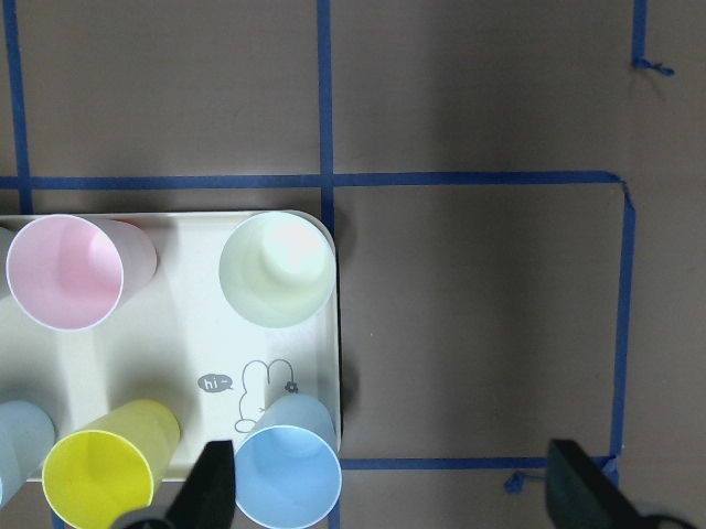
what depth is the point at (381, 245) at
16.2 inches
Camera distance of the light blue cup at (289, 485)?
15.3 inches
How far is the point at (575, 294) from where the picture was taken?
16.3 inches
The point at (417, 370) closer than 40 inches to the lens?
yep
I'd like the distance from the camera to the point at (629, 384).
16.8 inches
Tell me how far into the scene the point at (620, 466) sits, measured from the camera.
17.2 inches
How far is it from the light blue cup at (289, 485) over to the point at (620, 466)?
11.0 inches
